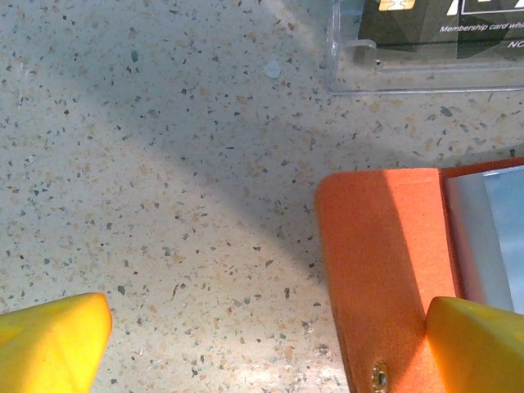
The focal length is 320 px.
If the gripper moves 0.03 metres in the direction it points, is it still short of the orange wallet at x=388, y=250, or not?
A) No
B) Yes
A
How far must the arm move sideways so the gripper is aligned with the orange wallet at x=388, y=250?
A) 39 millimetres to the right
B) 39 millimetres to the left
A
